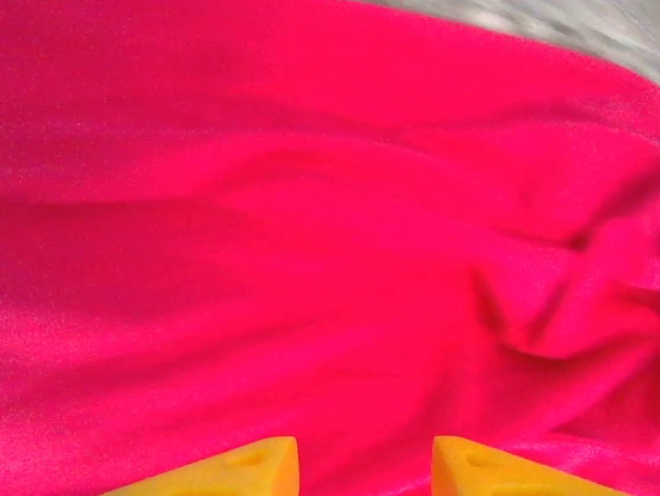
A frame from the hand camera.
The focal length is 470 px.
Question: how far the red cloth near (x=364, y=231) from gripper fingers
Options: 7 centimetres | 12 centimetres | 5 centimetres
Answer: 12 centimetres

